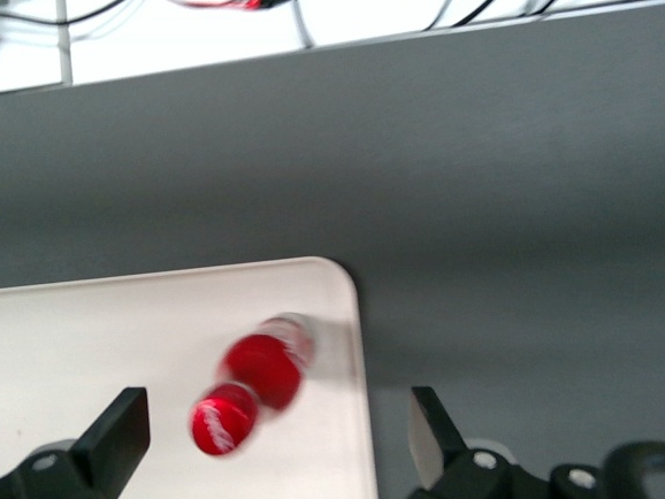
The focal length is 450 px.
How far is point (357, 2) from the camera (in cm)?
38.5
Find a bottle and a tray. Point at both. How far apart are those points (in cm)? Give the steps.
Bottle: pixel (259, 374), depth: about 23.4 cm
Tray: pixel (29, 360), depth: about 39.3 cm
Offset in the image plane: about 22.5 cm
Depth offset = 39.3 - 23.4 = 15.9 cm
Distance = sqrt(offset in the image plane^2 + depth offset^2) = sqrt(22.5^2 + 15.9^2) = 27.6 cm
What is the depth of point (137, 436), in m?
0.130
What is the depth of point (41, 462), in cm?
9.5
